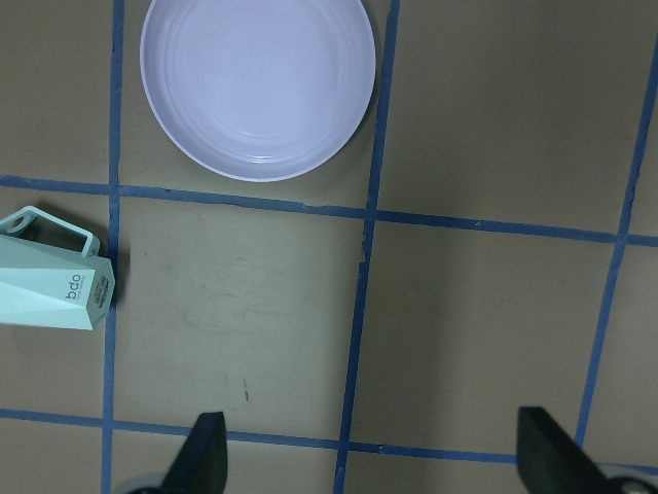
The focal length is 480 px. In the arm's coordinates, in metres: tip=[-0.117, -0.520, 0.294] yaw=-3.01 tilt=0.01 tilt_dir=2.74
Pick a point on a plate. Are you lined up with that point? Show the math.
Plate: pixel (259, 84)
Spot straight below the gripper: (343, 271)
Gap right in the picture: about -0.073 m
Gap up in the picture: about 0.173 m
Picture right, in the arm's axes = (cos(yaw), sin(yaw)) = (cos(-3.01), sin(-3.01)) = (-0.991, -0.131)
Picture up, in the arm's axes = (-sin(yaw), cos(yaw)) = (0.131, -0.991)
Move = gap right * picture right + gap up * picture up = -0.073 * (-0.991, -0.131) + 0.173 * (0.131, -0.991) = (0.095, -0.162) m
New position = tip + move = (-0.117, -0.520) + (0.095, -0.162) = (-0.022, -0.682) m
Distance to move = sqrt(0.095^2 + (-0.162)^2) = 0.188 m
Lined up (within 0.02 m)? 0.188 >= 0.02, so no
